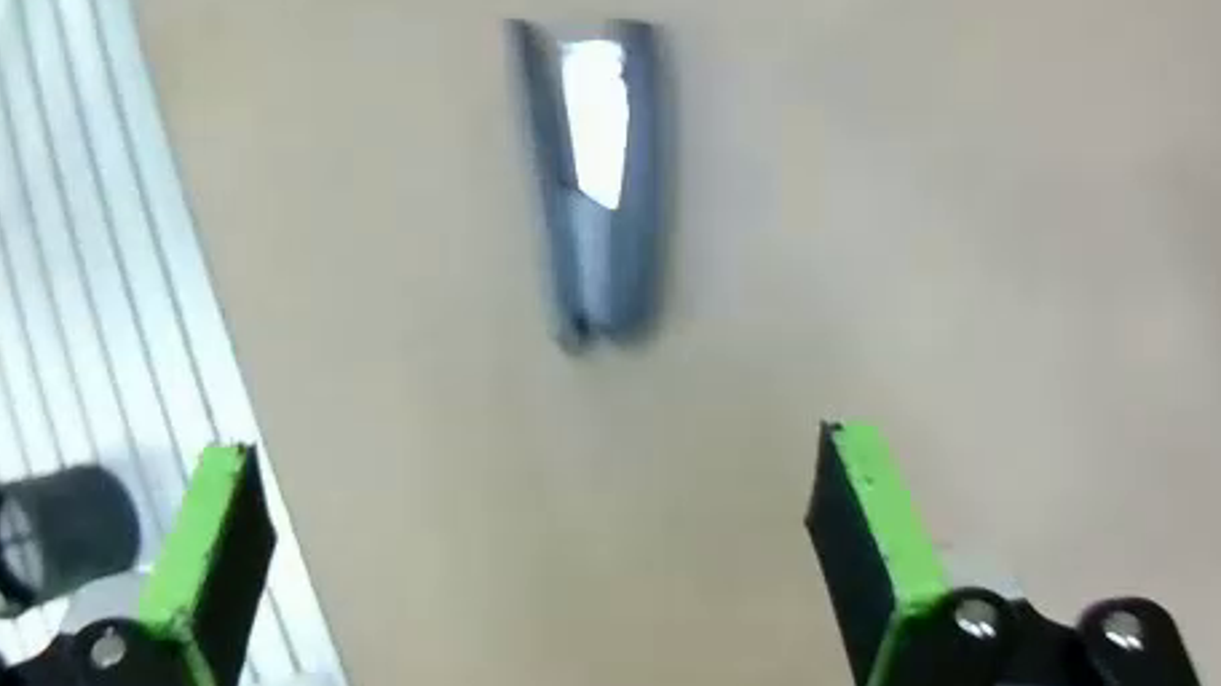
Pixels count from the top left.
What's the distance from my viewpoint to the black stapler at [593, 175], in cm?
approximately 34.1 cm
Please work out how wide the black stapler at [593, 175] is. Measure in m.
approximately 0.046 m
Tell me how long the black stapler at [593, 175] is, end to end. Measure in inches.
approximately 4.4 in
